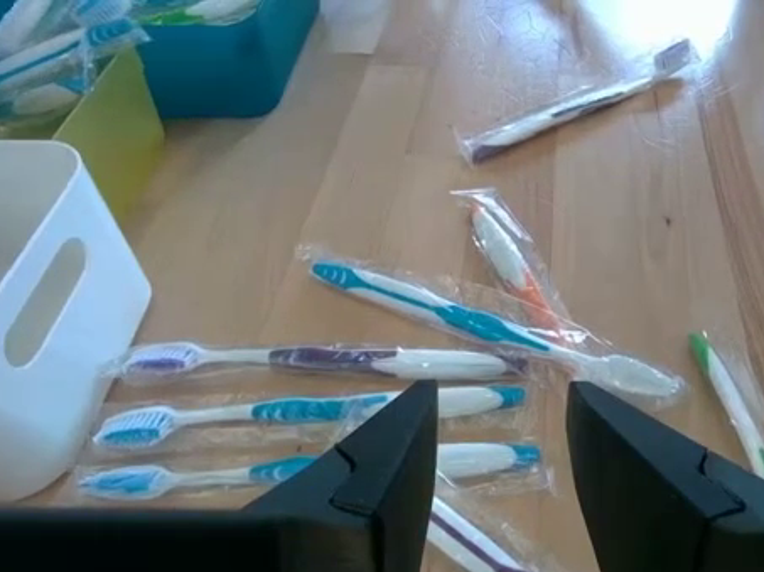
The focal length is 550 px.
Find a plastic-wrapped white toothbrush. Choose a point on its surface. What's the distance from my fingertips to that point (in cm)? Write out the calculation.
Where the fingertips would meet: pixel (500, 404), depth ≈ 11.0 cm
Plastic-wrapped white toothbrush: pixel (159, 361), depth ≈ 25.3 cm
Ahead = object depth − fingertip depth = 25.3 − 11.0 = 14.3 cm
Right of the fingertips ≈ -14.6 cm
Down from the fingertips ≈ 0.6 cm
Straight-line distance = √(ahead² + right² + down²) = √(14.3² + (-14.6)² + 0.6²) = 20.4 cm
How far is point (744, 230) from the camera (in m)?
0.302
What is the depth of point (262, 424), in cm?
23.9
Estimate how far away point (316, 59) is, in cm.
41.7
